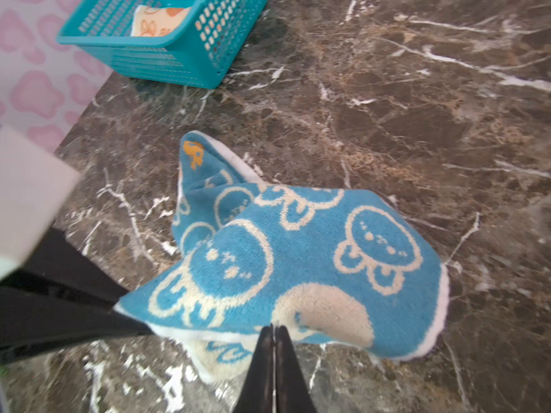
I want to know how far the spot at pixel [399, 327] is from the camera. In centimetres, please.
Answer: Depth: 11.3 centimetres.
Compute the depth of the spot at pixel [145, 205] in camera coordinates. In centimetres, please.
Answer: 33.5 centimetres, roughly.
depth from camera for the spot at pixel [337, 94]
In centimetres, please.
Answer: About 28.5 centimetres from the camera.
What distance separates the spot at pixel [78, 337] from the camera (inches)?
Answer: Somewhere near 4.4 inches.
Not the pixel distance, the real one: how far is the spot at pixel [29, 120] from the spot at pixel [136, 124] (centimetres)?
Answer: ~29.4 centimetres
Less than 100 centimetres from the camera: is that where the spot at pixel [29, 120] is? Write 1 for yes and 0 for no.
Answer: 1
